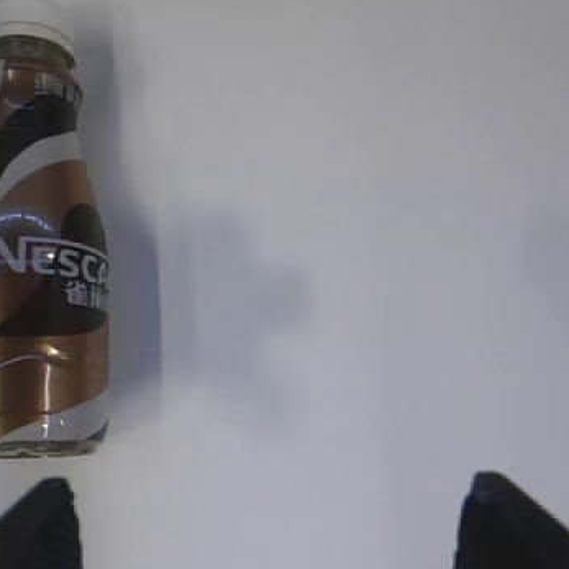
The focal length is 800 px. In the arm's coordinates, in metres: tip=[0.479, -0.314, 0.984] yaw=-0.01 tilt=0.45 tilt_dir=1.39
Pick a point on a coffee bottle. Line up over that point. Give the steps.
Coffee bottle: at (20, 327)
Where the gripper would land: (215, 403)
Offset right in the picture ~ -0.064 m
Offset up in the picture ~ 0.029 m
Picture right, in the arm's axes = (cos(yaw), sin(yaw)) = (cos(-0.01), sin(-0.01)) = (1.000, -0.010)
Picture up, in the arm's axes = (-sin(yaw), cos(yaw)) = (0.010, 1.000)
Move = offset right * picture right + offset up * picture up = -0.064 * (1.000, -0.010) + 0.029 * (0.010, 1.000) = (-0.064, 0.030) m
Target = tip + move = (0.479, -0.314) + (-0.064, 0.030) = (0.415, -0.284) m
Distance to move = sqrt((-0.064)**2 + 0.030**2) = 0.071 m
Lined up before moving (within 0.02 m)? 0.071 >= 0.02, so no
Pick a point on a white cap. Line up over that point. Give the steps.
White cap: at (13, 15)
Where the gripper would land: (215, 403)
Offset right in the picture ~ -0.072 m
Offset up in the picture ~ 0.140 m
Picture right, in the arm's axes = (cos(yaw), sin(yaw)) = (cos(-0.01), sin(-0.01)) = (1.000, -0.010)
Picture up, in the arm's axes = (-sin(yaw), cos(yaw)) = (0.010, 1.000)
Move = offset right * picture right + offset up * picture up = -0.072 * (1.000, -0.010) + 0.140 * (0.010, 1.000) = (-0.071, 0.141) m
Target = tip + move = (0.479, -0.314) + (-0.071, 0.141) = (0.408, -0.173) m
Distance to move = sqrt((-0.071)**2 + 0.141**2) = 0.158 m
Lined up before moving (within 0.02 m)? 0.158 >= 0.02, so no
